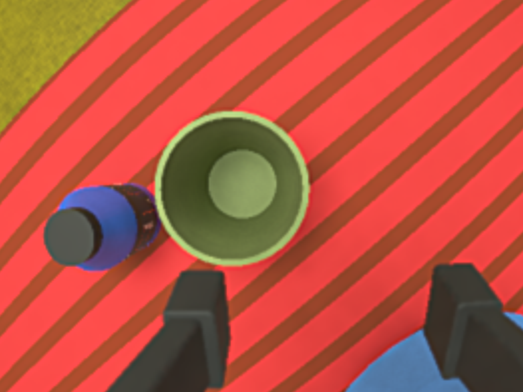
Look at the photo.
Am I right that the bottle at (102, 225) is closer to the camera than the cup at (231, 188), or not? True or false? True
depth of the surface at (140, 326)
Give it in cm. Around 32.2 cm
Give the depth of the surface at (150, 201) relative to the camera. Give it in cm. Around 29.6 cm
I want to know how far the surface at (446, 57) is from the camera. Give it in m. Around 0.307 m
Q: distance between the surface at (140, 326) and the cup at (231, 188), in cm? Around 12.9 cm
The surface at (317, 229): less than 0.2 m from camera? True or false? False
